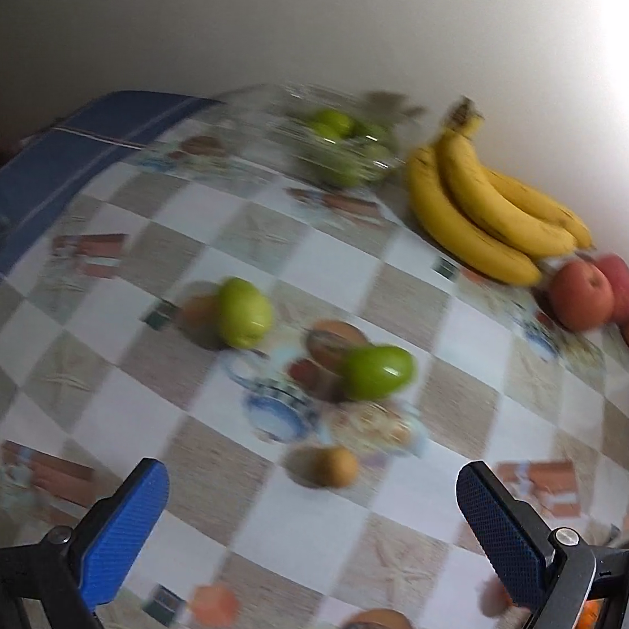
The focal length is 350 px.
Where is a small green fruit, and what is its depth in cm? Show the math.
Position in the image: (374, 370)
Edge pixels: (377, 345), (377, 399)
Apparent size = 399 - 345 = 54 px
Physical size ~ 3.3 cm
Distance = focal length * physical size / apparent size = 350 * 3.3 / 54 = 21.4 cm
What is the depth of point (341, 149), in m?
0.28
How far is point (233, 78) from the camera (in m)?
0.36
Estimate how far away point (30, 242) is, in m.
0.26
